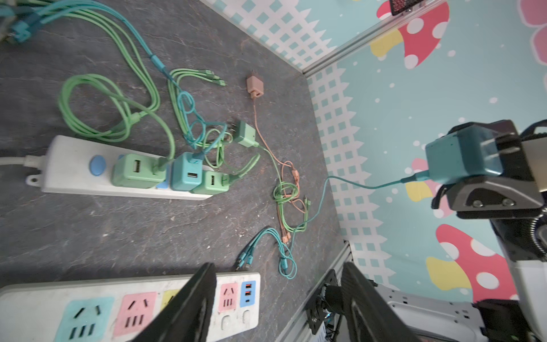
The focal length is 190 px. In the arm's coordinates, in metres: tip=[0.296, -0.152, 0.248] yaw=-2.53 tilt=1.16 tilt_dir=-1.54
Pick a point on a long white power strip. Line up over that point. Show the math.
Long white power strip: pixel (88, 310)
Spot straight below the gripper: (119, 264)
Error right in the picture ~ -0.022 m
Error up in the picture ~ -0.035 m
Picture right, in the arm's axes = (cos(yaw), sin(yaw)) = (cos(-2.53), sin(-2.53)) = (-0.819, -0.574)
Picture up, in the arm's axes = (-sin(yaw), cos(yaw)) = (0.574, -0.819)
Move = error right * picture right + error up * picture up = -0.022 * (-0.819, -0.574) + (-0.035) * (0.574, -0.819) = (-0.002, 0.041) m
New position = tip + move = (0.296, -0.152) + (-0.002, 0.041) = (0.294, -0.111) m
Distance to move = sqrt((-0.002)**2 + 0.041**2) = 0.041 m
Already lined up (within 0.02 m)? 0.041 >= 0.02, so no
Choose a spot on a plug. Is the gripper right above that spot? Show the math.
Plug: pixel (135, 172)
Spot straight below the gripper: (119, 264)
Error right in the picture ~ -0.027 m (as if seen from straight overhead; perspective puts the point's pixel right of the landing spot)
Error up in the picture ~ 0.083 m
Picture right, in the arm's axes = (cos(yaw), sin(yaw)) = (cos(-2.53), sin(-2.53)) = (-0.819, -0.574)
Picture up, in the arm's axes = (-sin(yaw), cos(yaw)) = (0.574, -0.819)
Move = error right * picture right + error up * picture up = -0.027 * (-0.819, -0.574) + 0.083 * (0.574, -0.819) = (0.070, -0.052) m
New position = tip + move = (0.296, -0.152) + (0.070, -0.052) = (0.366, -0.204) m
Distance to move = sqrt(0.070**2 + (-0.052)**2) = 0.087 m
Lined up (within 0.02 m)? 0.087 >= 0.02, so no
